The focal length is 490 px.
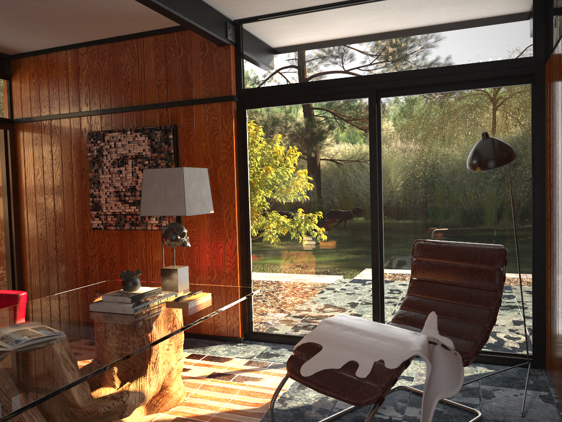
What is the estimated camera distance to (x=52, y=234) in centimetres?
460

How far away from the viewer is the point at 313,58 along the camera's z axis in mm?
3663

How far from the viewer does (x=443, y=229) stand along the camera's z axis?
11.2ft

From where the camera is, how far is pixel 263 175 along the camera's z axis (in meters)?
3.87

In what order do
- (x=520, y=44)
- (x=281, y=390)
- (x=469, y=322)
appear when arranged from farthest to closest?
(x=520, y=44) > (x=281, y=390) > (x=469, y=322)

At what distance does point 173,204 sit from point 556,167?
215 cm

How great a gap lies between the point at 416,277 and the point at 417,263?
85 millimetres

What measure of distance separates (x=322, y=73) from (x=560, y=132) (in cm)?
170

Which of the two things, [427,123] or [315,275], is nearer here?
[427,123]

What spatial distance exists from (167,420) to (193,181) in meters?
1.31

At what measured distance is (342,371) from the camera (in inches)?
84.7

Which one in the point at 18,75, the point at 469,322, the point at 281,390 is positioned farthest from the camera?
the point at 18,75

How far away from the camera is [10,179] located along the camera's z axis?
15.4 feet

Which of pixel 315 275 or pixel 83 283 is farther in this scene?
pixel 83 283

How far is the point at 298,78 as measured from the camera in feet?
12.2

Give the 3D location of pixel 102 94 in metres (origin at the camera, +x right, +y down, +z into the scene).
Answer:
(-1.58, -1.03, 4.30)

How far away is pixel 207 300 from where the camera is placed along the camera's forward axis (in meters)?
2.63

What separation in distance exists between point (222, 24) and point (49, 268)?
9.20 ft

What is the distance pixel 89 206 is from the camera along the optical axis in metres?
4.42

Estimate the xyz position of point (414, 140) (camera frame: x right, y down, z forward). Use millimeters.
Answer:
(953, -503, 3470)

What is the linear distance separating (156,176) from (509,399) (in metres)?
2.38

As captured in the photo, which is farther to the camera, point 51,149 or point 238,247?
point 51,149

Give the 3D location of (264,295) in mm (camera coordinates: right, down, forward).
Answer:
(-135, 683, 3918)
